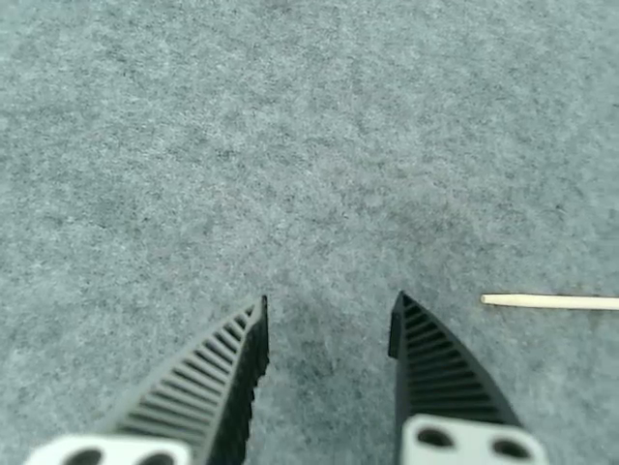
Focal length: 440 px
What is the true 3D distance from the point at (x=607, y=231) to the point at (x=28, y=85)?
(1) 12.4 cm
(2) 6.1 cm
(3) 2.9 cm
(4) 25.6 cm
4
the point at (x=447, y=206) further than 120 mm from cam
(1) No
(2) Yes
2
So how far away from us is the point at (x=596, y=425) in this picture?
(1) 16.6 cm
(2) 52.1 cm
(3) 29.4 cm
1
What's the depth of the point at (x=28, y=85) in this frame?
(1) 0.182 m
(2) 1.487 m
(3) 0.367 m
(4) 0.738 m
1
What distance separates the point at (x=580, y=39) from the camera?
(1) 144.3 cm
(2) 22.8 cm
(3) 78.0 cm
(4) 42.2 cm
2
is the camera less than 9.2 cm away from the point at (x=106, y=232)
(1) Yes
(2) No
2
